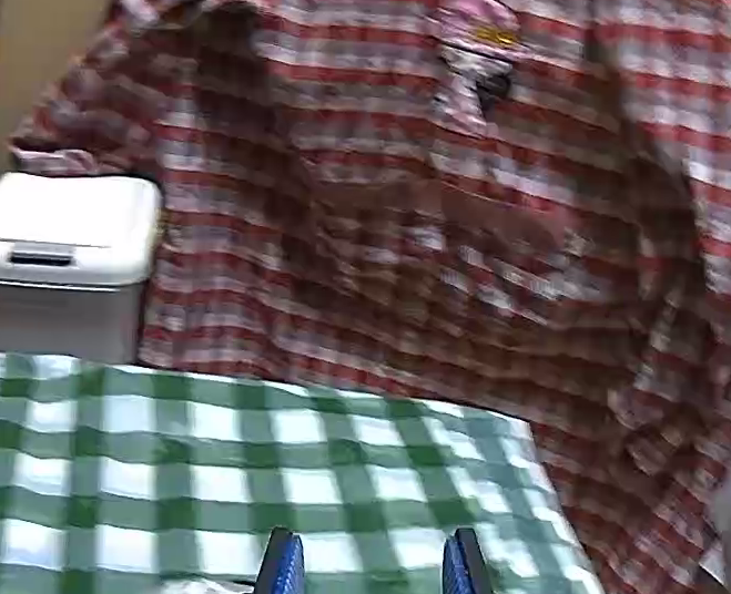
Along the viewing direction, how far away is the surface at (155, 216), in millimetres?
From where the picture was taken, the surface at (155, 216) is about 700 mm away.
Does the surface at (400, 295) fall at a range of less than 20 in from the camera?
no
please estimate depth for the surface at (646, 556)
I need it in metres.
The distance from the camera to the surface at (646, 556) is 0.695 m.
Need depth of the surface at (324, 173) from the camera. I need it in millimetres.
Along the camera's viewing axis, the surface at (324, 173) is 749 mm out.
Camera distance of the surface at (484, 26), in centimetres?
From the viewpoint of this photo, the surface at (484, 26) is 65.7 cm away.
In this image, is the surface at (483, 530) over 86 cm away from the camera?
no
